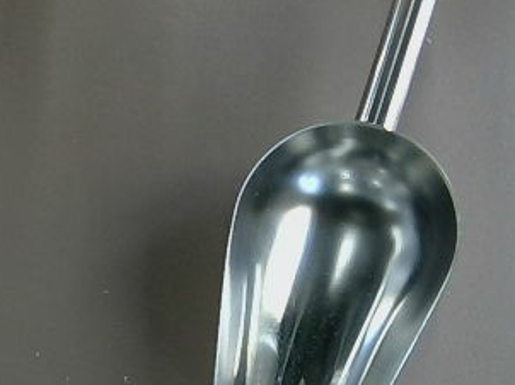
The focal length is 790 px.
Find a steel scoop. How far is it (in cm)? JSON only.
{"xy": [347, 220], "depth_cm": 35.8}
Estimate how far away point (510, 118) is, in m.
0.38
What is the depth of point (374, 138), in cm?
33.6
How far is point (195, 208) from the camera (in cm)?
38.1
